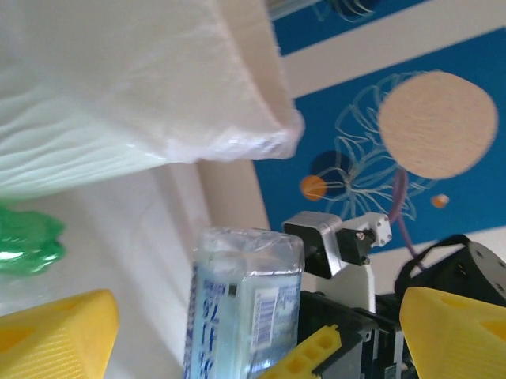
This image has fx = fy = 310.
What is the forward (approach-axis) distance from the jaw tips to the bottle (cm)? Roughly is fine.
about 5 centimetres
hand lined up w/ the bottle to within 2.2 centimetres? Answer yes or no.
no
